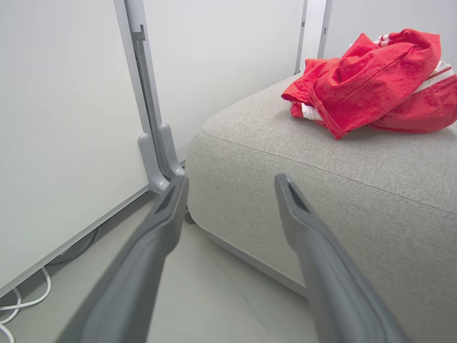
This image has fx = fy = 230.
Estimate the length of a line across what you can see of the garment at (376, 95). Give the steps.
Real size: about 12.7 cm
Opposite edges: (370, 40), (380, 128)
Size in the image = sqrt((380 - 370)^2 + (128 - 40)^2) = 89 px
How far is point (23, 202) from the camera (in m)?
0.437
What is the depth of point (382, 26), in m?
1.034
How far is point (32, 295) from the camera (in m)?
0.499
